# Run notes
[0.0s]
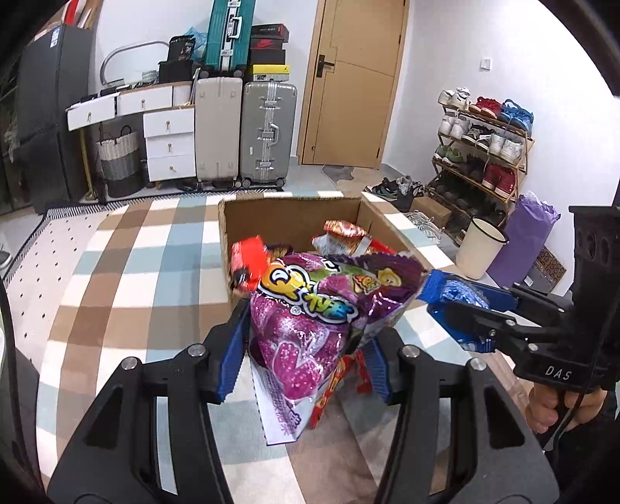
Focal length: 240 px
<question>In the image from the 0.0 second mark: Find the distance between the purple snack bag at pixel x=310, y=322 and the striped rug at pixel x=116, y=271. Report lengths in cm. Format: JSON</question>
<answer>{"result_cm": 35.6}</answer>
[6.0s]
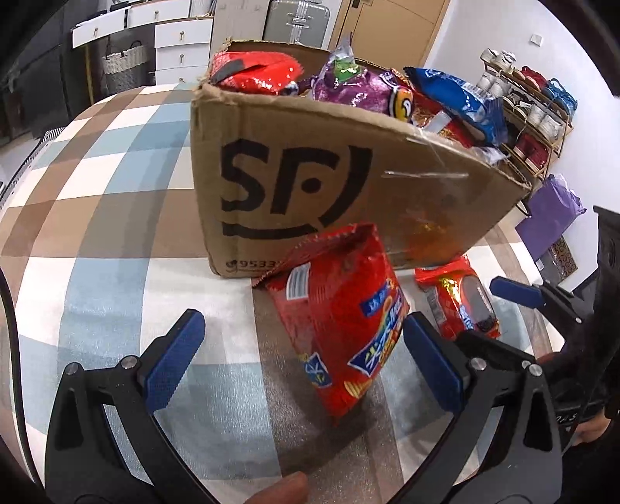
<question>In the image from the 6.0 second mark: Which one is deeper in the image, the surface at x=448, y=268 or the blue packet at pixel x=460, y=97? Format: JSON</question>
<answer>{"result": "surface at x=448, y=268"}</answer>
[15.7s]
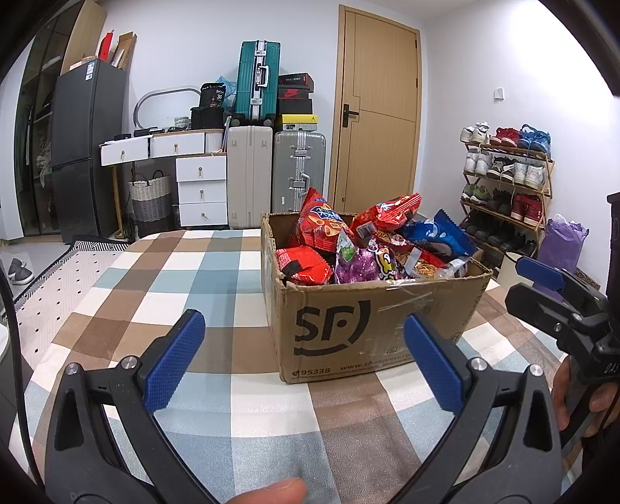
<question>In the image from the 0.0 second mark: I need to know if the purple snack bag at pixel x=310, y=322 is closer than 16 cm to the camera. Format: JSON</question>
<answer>{"result": true}</answer>
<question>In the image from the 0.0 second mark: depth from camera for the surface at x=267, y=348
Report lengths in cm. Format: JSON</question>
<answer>{"result_cm": 8.7}</answer>
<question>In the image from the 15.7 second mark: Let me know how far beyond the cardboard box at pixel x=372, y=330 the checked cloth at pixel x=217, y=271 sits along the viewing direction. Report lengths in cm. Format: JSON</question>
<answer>{"result_cm": 18.8}</answer>
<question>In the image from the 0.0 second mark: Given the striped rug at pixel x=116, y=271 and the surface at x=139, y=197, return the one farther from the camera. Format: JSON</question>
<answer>{"result": "surface at x=139, y=197"}</answer>
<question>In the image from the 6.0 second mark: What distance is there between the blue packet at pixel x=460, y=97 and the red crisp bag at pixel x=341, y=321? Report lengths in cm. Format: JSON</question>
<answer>{"result_cm": 15.5}</answer>
